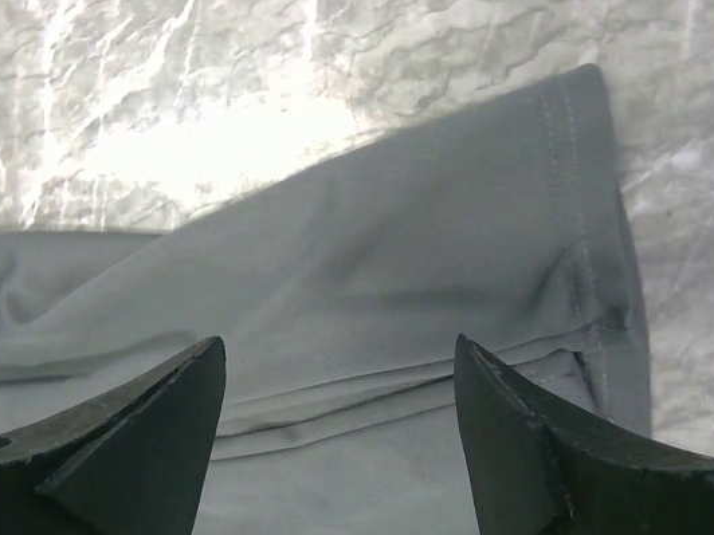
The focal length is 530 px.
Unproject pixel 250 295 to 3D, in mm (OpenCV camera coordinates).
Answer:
(-44, 12, 218)

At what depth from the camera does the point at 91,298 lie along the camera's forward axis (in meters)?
0.228

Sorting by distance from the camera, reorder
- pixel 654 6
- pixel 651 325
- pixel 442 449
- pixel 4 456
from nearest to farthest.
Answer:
pixel 4 456 < pixel 654 6 < pixel 651 325 < pixel 442 449

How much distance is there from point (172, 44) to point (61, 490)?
0.180 metres

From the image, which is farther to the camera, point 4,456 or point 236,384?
point 236,384

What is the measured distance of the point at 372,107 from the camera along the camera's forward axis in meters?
0.193

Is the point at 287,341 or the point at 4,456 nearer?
the point at 4,456

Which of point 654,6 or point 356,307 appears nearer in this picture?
point 654,6

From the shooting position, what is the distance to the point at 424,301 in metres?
0.204

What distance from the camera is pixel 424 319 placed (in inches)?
8.11

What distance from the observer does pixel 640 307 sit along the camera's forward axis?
0.621 ft

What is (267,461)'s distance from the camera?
0.234m

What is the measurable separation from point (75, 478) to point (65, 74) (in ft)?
0.644

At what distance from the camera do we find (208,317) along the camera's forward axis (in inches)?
8.81

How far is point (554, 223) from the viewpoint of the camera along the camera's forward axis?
18.9 cm

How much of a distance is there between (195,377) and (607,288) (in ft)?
0.481

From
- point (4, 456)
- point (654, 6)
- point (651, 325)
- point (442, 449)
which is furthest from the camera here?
point (442, 449)

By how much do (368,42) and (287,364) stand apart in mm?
129

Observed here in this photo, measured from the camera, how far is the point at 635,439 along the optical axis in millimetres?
78

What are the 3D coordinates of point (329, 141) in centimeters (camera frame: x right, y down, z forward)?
(-1.0, -4.7, 19.9)

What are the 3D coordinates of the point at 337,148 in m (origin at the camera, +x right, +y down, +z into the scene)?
(-0.007, -0.044, 0.199)

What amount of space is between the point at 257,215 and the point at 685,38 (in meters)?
0.159

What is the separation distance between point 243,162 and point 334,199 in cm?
3.9
